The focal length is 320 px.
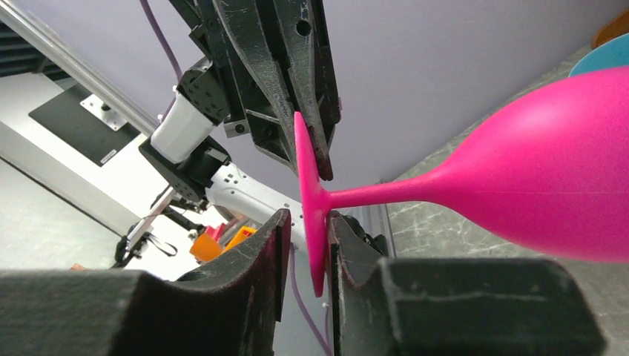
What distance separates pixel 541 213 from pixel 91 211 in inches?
134.78

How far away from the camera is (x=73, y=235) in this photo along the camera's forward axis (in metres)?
2.60

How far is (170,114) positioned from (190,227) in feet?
3.87

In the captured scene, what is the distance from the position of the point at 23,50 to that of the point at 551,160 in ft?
13.14

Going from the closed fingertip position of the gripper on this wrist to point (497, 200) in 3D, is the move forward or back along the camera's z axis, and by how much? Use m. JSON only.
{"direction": "back", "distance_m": 0.030}

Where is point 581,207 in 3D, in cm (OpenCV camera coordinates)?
(8.7, 1.0, 10.6)

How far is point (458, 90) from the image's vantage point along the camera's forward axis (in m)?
0.67

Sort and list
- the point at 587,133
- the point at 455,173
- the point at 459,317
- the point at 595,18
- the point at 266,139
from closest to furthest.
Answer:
the point at 459,317, the point at 587,133, the point at 455,173, the point at 266,139, the point at 595,18

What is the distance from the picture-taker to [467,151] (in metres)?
0.13

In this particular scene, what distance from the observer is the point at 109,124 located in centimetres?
90.2

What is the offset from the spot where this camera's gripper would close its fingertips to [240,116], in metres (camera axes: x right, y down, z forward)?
(-0.049, -0.060, 0.073)

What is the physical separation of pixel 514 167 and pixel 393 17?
1.923 feet

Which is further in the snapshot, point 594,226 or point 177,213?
point 177,213

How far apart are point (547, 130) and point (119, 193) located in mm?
3214

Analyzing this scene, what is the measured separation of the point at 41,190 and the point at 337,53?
121.45 inches

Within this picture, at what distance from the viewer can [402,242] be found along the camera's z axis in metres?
0.59

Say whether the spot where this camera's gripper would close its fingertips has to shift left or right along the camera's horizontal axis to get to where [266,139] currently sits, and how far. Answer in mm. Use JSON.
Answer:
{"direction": "left", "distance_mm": 28}

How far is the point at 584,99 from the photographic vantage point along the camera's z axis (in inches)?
4.31

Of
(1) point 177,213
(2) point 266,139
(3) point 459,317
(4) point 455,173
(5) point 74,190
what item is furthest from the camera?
(5) point 74,190

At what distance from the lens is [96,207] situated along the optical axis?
2.78m

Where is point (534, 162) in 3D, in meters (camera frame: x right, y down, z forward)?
(0.075, -0.005, 0.111)

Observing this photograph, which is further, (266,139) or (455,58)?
(455,58)

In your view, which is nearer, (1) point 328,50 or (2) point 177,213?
(1) point 328,50

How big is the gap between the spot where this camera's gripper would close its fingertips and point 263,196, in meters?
0.38

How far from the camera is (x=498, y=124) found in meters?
0.13

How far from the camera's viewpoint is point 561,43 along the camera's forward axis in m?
0.62

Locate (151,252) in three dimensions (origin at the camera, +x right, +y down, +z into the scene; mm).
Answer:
(-1414, 637, 2682)
